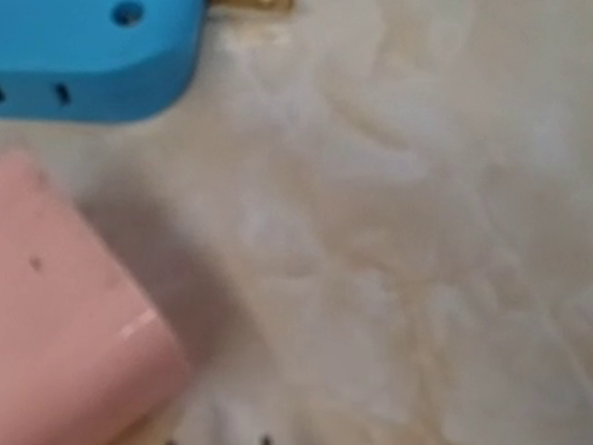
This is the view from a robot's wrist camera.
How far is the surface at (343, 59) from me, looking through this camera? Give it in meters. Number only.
0.161

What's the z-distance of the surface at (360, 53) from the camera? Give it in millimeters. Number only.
161

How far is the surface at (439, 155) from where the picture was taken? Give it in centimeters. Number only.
15.1

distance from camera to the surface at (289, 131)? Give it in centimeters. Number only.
15.4

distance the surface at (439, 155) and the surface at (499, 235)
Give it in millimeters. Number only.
18

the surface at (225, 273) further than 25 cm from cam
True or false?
false

